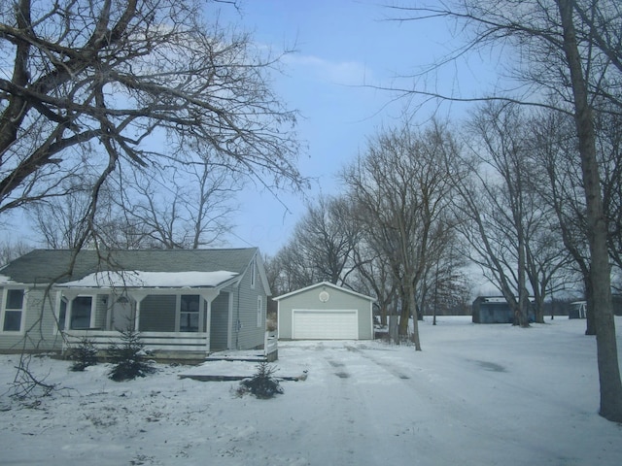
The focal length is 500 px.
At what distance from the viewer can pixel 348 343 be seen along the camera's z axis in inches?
1085

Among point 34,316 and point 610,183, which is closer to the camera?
point 610,183

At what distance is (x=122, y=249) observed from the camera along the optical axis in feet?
26.9

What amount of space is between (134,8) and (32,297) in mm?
15959

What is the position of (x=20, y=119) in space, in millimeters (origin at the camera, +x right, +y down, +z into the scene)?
(-3710, -1448, 6355)

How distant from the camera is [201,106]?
6.51 metres

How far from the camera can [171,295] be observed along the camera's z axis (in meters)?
19.7

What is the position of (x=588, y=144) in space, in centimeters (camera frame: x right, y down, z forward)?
(455, -146, 815)

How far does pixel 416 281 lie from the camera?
3002cm

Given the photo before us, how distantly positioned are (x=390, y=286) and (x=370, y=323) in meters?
17.8

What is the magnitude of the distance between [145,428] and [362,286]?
48.0 meters

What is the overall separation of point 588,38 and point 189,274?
49.4ft

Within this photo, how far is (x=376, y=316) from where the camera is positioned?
58281mm

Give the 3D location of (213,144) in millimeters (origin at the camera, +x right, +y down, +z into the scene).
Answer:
(-1307, -1190, 6652)

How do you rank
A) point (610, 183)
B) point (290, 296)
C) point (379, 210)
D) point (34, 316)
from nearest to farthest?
point (610, 183) → point (34, 316) → point (379, 210) → point (290, 296)

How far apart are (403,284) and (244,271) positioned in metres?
11.2

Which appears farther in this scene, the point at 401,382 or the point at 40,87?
the point at 401,382

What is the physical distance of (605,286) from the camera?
25.7ft

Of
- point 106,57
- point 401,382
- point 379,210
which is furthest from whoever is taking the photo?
point 379,210

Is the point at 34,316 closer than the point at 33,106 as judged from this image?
No

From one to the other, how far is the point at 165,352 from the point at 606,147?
1644cm

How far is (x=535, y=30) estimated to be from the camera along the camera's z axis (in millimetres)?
8023

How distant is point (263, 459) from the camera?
18.7ft
